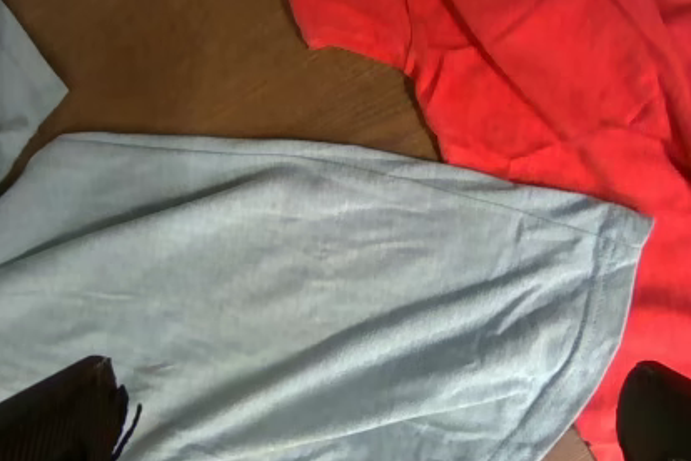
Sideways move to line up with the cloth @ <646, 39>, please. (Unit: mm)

right 146

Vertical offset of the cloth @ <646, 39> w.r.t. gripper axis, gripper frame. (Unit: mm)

up 25

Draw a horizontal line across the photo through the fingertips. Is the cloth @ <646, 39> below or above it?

Above

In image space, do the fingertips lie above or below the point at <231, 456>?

Above

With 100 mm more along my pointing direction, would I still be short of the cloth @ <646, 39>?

Yes

